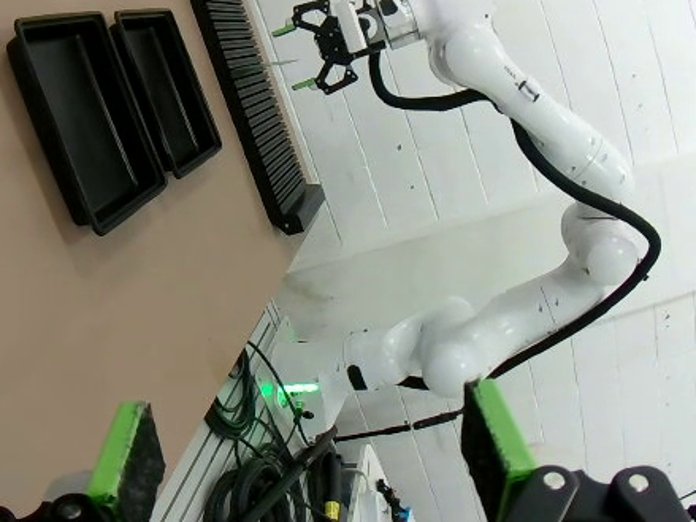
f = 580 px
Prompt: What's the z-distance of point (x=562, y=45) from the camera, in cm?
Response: Point (x=562, y=45) sits 181.9 centimeters from the camera.

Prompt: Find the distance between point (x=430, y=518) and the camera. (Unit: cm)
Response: Along the camera's viewing axis, point (x=430, y=518) is 280.7 centimeters out.

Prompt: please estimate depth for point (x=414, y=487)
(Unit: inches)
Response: Point (x=414, y=487) is at a depth of 107.2 inches.

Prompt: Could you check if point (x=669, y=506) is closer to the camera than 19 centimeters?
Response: Yes

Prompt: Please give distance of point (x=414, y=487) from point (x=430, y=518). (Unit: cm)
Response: distance from point (x=414, y=487) to point (x=430, y=518) is roughly 25.3 centimeters

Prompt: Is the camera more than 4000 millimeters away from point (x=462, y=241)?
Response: No

